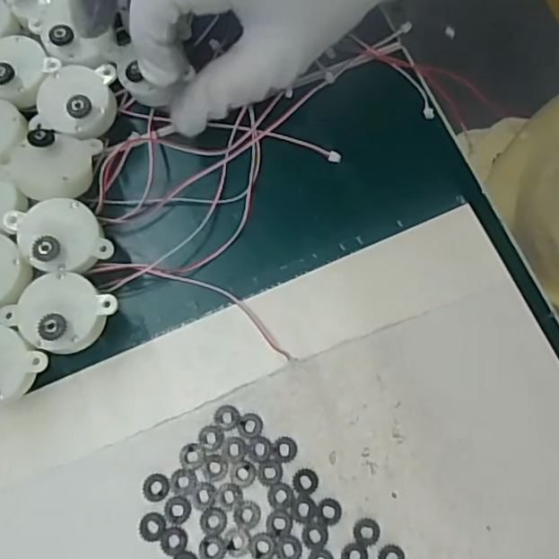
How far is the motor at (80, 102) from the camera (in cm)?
26.5
